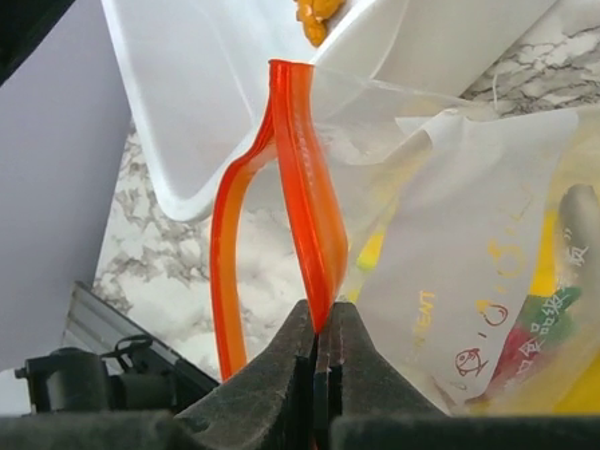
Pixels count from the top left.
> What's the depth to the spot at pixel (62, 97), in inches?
30.1
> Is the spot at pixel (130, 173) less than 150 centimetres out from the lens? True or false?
true
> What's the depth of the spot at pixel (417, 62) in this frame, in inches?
13.2
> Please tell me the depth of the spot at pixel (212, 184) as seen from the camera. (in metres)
0.359
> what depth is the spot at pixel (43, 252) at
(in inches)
31.2
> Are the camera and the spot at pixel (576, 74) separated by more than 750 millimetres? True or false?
false
